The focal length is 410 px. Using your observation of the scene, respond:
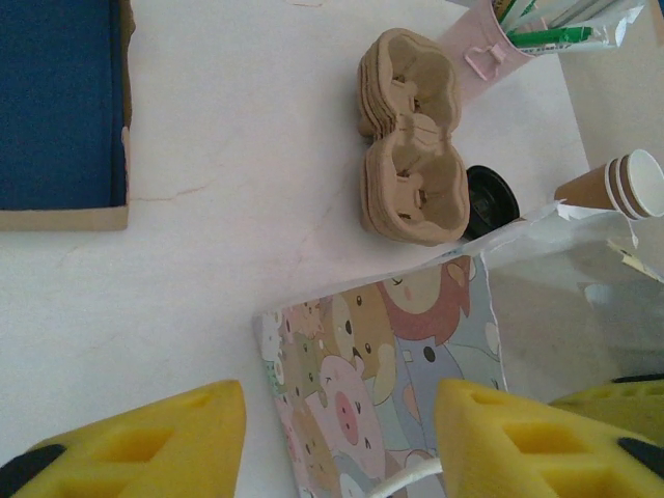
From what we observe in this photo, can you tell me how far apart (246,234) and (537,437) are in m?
0.320

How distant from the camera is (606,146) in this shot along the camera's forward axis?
0.711 m

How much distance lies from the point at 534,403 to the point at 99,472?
74 millimetres

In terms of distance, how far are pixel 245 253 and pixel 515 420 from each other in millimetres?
313

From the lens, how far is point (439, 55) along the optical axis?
0.427 meters

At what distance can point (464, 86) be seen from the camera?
496mm

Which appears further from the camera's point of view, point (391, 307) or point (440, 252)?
point (440, 252)

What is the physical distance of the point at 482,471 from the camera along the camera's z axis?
6.6cm

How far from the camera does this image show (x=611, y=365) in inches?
8.09

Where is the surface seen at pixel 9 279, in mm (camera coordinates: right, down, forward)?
(-223, 22, 279)

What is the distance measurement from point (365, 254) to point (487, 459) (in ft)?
1.185

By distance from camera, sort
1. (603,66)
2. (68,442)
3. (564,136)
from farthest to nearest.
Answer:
(603,66) > (564,136) > (68,442)

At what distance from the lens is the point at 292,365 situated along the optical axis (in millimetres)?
276

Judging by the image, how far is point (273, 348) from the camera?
0.315 meters

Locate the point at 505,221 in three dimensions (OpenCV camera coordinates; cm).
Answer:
(20.7, -3.2, 48.6)

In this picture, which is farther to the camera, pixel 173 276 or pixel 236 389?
pixel 173 276

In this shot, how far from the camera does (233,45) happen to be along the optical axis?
40.2 cm

